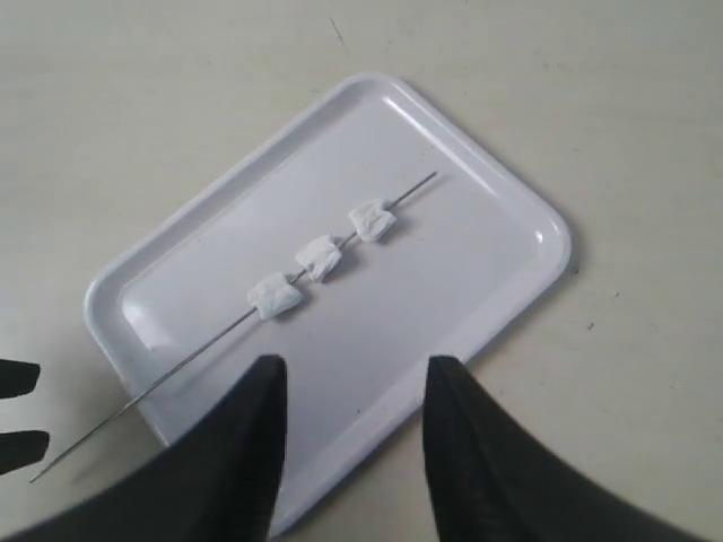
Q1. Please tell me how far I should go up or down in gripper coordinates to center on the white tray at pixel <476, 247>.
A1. 47 mm down

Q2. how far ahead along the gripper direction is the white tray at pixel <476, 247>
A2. 216 mm

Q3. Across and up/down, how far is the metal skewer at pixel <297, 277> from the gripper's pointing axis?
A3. 36 mm left and 67 mm down

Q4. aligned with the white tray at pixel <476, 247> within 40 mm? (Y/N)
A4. N

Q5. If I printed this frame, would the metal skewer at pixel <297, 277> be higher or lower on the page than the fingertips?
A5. higher

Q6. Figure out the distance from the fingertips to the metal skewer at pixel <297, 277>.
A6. 232 mm

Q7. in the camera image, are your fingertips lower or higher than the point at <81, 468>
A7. higher

